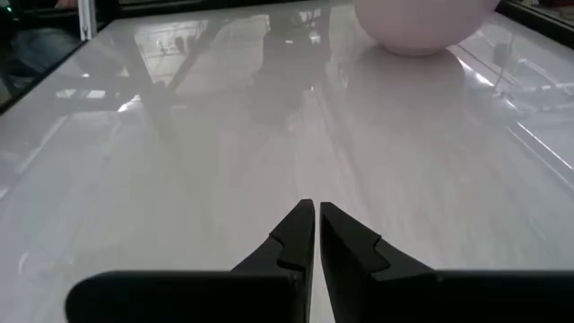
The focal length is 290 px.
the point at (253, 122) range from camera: 294 millimeters
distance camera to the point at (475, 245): 174 millimeters
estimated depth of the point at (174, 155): 263 millimeters
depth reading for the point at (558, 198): 197 millimeters
